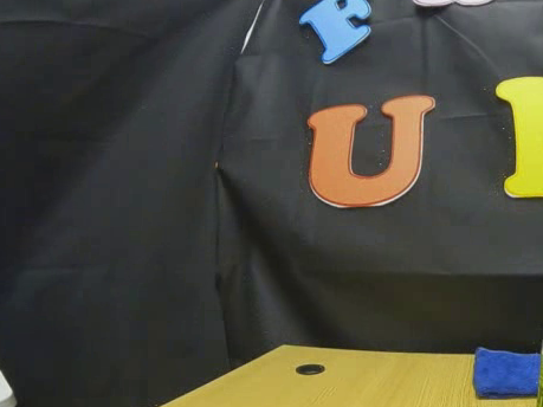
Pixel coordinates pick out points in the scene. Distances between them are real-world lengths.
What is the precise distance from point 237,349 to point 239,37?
3.281 feet

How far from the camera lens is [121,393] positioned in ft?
2.235

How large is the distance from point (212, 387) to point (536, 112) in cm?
78.4

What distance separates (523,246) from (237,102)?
2.646 feet

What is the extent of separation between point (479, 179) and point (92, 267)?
78.6 centimetres

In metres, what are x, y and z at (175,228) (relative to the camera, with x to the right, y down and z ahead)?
(-0.222, 0.055, 0.853)

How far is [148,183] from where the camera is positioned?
847 mm

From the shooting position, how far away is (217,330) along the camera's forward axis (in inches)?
32.82

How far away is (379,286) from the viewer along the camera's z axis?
66.8cm

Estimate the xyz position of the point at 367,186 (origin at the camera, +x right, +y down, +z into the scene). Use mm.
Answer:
(189, -41, 742)

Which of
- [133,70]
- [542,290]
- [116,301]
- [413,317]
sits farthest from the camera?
[133,70]

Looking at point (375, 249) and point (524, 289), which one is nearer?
point (524, 289)

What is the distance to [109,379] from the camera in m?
0.679

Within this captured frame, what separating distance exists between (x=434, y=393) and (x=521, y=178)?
444 millimetres

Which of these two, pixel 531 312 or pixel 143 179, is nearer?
pixel 531 312

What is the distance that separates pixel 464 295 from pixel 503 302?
0.235 feet

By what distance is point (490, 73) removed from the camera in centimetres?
64.9

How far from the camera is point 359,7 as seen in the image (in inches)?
37.88

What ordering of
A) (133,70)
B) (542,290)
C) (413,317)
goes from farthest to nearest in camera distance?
(133,70) > (413,317) > (542,290)

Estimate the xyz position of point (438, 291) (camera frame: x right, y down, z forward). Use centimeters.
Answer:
(29.0, 17.4, 59.8)

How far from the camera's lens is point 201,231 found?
88.4 centimetres

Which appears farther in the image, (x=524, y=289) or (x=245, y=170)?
(x=245, y=170)

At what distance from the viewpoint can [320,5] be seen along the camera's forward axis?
1.063m
